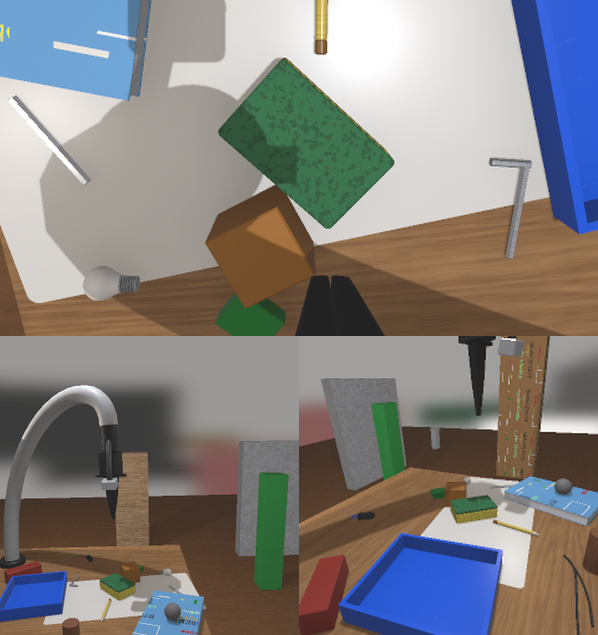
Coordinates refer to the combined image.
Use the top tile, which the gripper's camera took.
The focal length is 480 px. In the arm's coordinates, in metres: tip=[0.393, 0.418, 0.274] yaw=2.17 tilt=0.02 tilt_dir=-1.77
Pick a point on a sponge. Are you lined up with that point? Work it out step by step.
Sponge: at (306, 144)
Spot straight below the gripper: (308, 123)
Offset right in the picture ≈ -0.001 m
Offset up in the picture ≈ -0.014 m
Picture right, in the arm's axes = (cos(yaw), sin(yaw)) = (cos(2.17), sin(2.17)) = (-0.564, 0.826)
Picture up, in the arm's axes = (-sin(yaw), cos(yaw)) = (-0.826, -0.564)
Move = offset right × picture right + offset up × picture up = -0.001 × (-0.564, 0.826) + (-0.014) × (-0.826, -0.564) = (0.012, 0.007) m
New position = tip + move = (0.393, 0.418) + (0.012, 0.007) = (0.405, 0.425) m
Length of the move = √(0.012² + 0.007²) = 0.014 m
Lined up (within 0.02 m)? 0.014 < 0.02, so yes
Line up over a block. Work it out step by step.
Block: at (261, 246)
Spot straight below the gripper: (308, 123)
Offset right in the picture ≈ -0.027 m
Offset up in the picture ≈ -0.073 m
Picture right, in the arm's axes = (cos(yaw), sin(yaw)) = (cos(2.17), sin(2.17)) = (-0.564, 0.826)
Picture up, in the arm's axes = (-sin(yaw), cos(yaw)) = (-0.826, -0.564)
Move = offset right × picture right + offset up × picture up = -0.027 × (-0.564, 0.826) + (-0.073) × (-0.826, -0.564) = (0.076, 0.019) m
New position = tip + move = (0.393, 0.418) + (0.076, 0.019) = (0.469, 0.437) m
Length of the move = √(0.076² + 0.019²) = 0.078 m
Lined up before the move (within 0.02 m)? 0.078 ≥ 0.02, so no
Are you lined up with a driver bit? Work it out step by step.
Driver bit: at (48, 139)
Spot straight below the gripper: (308, 123)
Offset right in the picture ≈ -0.178 m
Offset up in the picture ≈ -0.020 m
Picture right, in the arm's axes = (cos(yaw), sin(yaw)) = (cos(2.17), sin(2.17)) = (-0.564, 0.826)
Picture up, in the arm's axes = (-sin(yaw), cos(yaw)) = (-0.826, -0.564)
Move = offset right × picture right + offset up × picture up = -0.178 × (-0.564, 0.826) + (-0.020) × (-0.826, -0.564) = (0.117, -0.136) m
New position = tip + move = (0.393, 0.418) + (0.117, -0.136) = (0.510, 0.282) m
Length of the move = √(0.117² + (-0.136)²) = 0.179 m
Lined up (within 0.02 m)? 0.179 ≥ 0.02, so no
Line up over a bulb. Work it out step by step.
Bulb: at (108, 283)
Spot straight below the gripper: (308, 123)
Offset right in the picture ≈ -0.137 m
Offset up in the picture ≈ -0.119 m
Picture right, in the arm's axes = (cos(yaw), sin(yaw)) = (cos(2.17), sin(2.17)) = (-0.564, 0.826)
Picture up, in the arm's axes = (-sin(yaw), cos(yaw)) = (-0.826, -0.564)
Move = offset right × picture right + offset up × picture up = -0.137 × (-0.564, 0.826) + (-0.119) × (-0.826, -0.564) = (0.176, -0.046) m
New position = tip + move = (0.393, 0.418) + (0.176, -0.046) = (0.569, 0.372) m
Length of the move = √(0.176² + (-0.046)²) = 0.182 m
Lined up before the move (within 0.02 m)? 0.182 ≥ 0.02, so no
